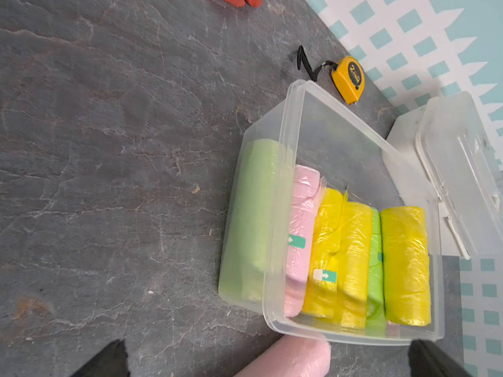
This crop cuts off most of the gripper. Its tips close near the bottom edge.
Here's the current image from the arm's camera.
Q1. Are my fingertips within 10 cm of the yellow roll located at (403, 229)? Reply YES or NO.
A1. NO

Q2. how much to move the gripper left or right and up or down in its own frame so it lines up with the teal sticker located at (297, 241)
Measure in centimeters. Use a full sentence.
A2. In the gripper frame, pointing the fingers straight at the teal sticker located at (297, 241) calls for a shift of 3.1 cm right and 7.2 cm down.

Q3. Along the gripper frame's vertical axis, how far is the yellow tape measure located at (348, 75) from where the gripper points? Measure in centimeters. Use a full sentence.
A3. The up/down move of the end effector in its own frame that lines it up with the yellow tape measure located at (348, 75) is 4.6 cm up.

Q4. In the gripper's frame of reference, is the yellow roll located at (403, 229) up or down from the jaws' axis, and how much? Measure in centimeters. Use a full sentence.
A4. The up/down offset of the yellow roll located at (403, 229) from the tool axis, in the gripper frame, is 10.7 cm down.

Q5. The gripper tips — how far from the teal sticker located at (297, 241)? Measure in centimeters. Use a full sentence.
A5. The straight-line distance between the gripper tips and the teal sticker located at (297, 241) is 18.3 cm.

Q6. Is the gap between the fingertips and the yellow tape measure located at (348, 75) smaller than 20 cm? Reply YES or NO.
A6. NO

